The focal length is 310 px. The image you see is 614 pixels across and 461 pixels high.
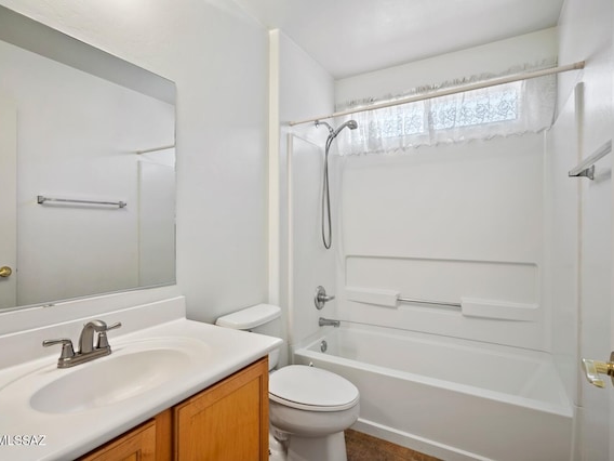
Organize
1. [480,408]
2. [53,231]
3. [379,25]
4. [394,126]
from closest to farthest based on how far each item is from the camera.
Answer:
1. [53,231]
2. [480,408]
3. [379,25]
4. [394,126]

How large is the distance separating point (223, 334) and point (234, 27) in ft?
5.40

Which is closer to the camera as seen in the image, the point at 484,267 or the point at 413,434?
the point at 413,434

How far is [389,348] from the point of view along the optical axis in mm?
2494

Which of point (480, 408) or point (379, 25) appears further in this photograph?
point (379, 25)

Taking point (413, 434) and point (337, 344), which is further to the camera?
point (337, 344)

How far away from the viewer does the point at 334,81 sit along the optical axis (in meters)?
2.79

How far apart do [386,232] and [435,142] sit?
77cm

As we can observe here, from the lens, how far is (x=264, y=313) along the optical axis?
1760 millimetres

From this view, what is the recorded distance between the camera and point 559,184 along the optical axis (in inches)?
72.2

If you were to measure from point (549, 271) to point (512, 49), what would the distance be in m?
1.53

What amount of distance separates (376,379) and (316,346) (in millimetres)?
573

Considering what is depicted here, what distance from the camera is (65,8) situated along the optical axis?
40.9 inches

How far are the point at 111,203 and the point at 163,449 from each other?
0.87 meters

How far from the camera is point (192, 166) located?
58.7 inches

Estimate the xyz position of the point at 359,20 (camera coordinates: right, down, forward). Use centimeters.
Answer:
(32, -131, 195)

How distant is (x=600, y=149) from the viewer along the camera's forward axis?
1049 millimetres

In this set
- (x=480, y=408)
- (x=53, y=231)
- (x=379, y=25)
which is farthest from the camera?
(x=379, y=25)

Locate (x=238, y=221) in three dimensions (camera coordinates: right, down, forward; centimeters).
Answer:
(-40, -5, 179)

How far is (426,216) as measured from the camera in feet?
8.04

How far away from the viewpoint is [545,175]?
6.85 ft

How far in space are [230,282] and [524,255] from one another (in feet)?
6.41

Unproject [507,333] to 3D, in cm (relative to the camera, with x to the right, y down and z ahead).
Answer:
(138, 71, 218)
